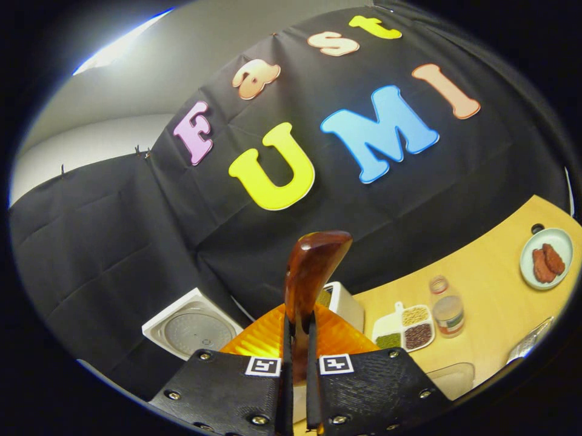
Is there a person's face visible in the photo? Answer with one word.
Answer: No
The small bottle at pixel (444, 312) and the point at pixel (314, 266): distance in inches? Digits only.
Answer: 12.3
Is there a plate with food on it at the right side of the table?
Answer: Yes, a pale round plate.
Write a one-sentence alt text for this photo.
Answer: A black gripper holds a glossy brown handle above a wooden table with food and jars, in front of a black curtain decorated with colourful letters.
